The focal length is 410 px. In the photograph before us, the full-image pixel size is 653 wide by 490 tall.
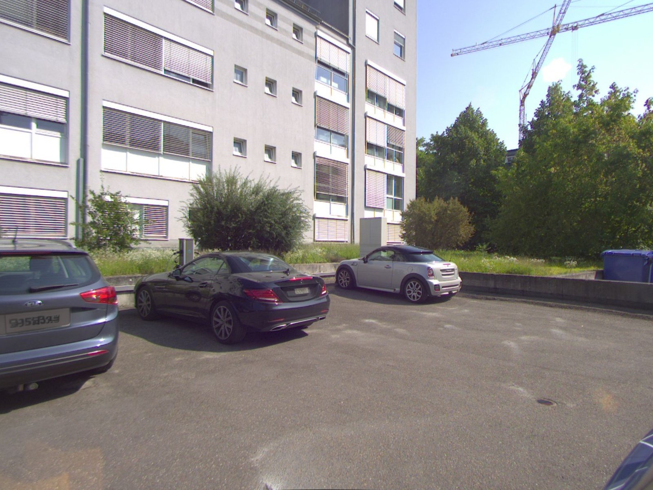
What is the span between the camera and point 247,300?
5.62 meters

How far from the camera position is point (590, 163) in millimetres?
17709

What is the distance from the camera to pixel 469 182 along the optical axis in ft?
111

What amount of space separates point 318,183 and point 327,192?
723 mm

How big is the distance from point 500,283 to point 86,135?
13408 millimetres

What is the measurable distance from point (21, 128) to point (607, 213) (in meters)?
21.9

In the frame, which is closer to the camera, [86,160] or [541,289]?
[541,289]

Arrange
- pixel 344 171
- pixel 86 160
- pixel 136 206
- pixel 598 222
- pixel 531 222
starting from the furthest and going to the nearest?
pixel 344 171
pixel 531 222
pixel 598 222
pixel 136 206
pixel 86 160

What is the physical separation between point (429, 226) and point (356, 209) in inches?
175

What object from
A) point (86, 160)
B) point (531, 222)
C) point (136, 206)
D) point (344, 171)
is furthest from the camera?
point (344, 171)

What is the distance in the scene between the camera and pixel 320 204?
21.5 m

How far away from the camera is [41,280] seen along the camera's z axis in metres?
3.70

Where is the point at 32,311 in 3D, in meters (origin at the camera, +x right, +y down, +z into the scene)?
(-2.59, 0.56, 3.58)

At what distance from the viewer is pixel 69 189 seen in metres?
12.9

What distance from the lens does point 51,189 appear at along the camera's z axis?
12.5 meters

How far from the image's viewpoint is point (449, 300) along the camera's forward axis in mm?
10240

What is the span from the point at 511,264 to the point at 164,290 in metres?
9.16

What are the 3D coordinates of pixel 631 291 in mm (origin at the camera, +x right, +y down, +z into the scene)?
(6658, 973, 8844)

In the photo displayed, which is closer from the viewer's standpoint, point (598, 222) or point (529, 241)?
point (598, 222)

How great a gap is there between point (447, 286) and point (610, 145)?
12.6 m

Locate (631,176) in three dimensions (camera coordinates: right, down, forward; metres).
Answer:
(11.80, -2.56, 15.62)

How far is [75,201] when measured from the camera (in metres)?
13.0

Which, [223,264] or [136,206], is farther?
[136,206]
